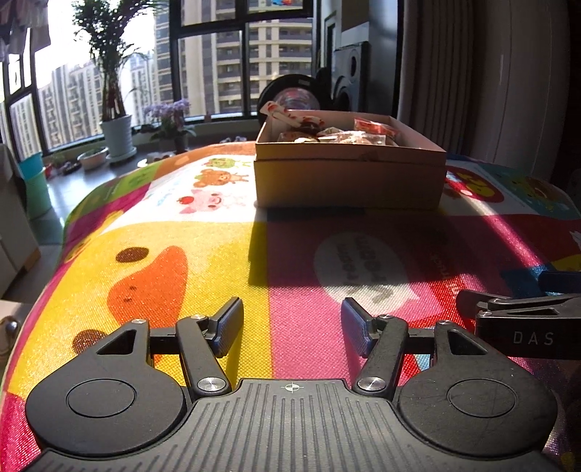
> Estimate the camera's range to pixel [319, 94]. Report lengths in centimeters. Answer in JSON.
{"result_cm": 157.1}
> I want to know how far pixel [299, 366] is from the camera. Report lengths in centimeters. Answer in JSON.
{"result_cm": 13.4}
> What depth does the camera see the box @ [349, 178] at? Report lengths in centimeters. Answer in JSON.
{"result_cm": 25.2}
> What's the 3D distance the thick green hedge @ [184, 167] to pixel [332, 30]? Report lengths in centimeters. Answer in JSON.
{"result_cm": null}
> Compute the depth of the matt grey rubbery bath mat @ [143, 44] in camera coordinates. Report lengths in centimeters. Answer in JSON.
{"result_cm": null}
